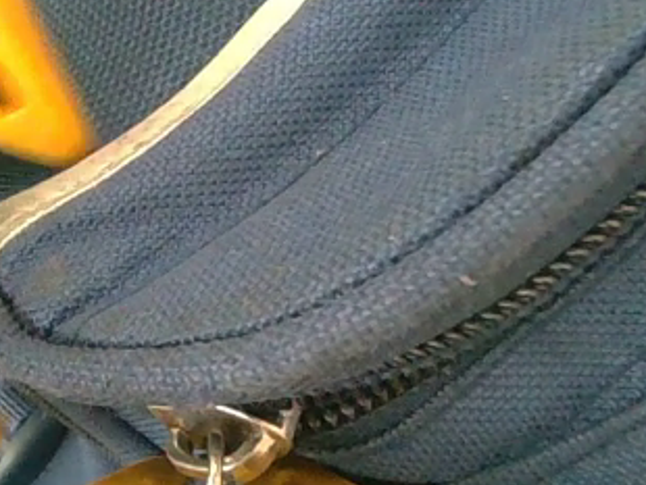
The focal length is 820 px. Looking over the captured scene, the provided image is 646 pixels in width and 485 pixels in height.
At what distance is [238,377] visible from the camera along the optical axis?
74mm

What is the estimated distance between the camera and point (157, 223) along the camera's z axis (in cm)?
8.5

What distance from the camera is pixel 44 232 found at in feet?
0.275

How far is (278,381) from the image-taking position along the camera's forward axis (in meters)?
0.074

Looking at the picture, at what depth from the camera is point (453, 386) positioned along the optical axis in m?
0.087
